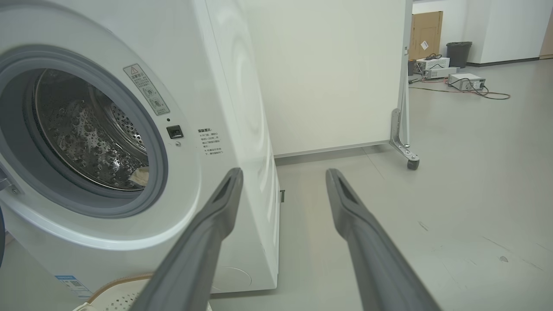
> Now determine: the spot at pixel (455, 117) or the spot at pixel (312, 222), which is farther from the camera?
The spot at pixel (455, 117)
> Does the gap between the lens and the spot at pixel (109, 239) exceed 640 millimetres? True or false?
False
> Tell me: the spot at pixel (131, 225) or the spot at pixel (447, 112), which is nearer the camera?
The spot at pixel (131, 225)
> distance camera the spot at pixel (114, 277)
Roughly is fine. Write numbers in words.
Four hundred seventy-two millimetres
